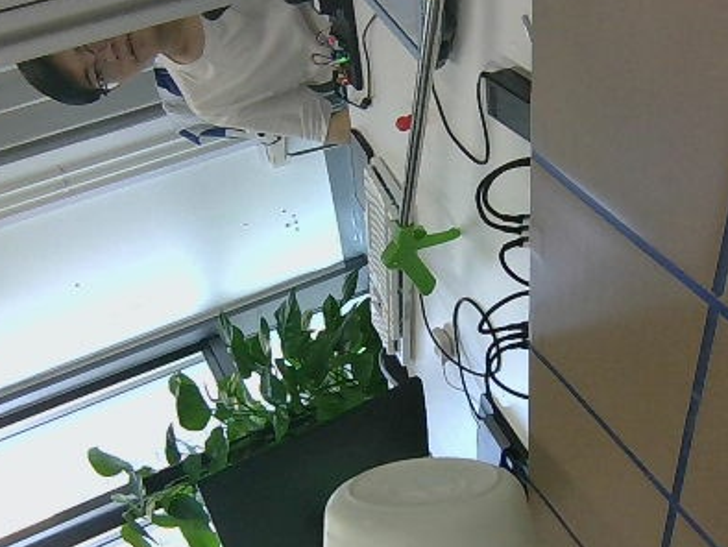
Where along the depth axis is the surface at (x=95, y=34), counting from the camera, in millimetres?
Measured from the camera, the surface at (x=95, y=34) is 527 millimetres away.
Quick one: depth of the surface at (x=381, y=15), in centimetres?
Looking through the camera, the surface at (x=381, y=15) is about 109.6 centimetres away.
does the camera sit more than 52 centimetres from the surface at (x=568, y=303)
yes
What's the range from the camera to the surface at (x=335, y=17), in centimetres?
Measured from the camera, the surface at (x=335, y=17) is 129.7 centimetres away.
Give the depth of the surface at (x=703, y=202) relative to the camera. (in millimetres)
Measured from the camera, the surface at (x=703, y=202) is 568 millimetres away.
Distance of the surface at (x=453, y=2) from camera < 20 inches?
no
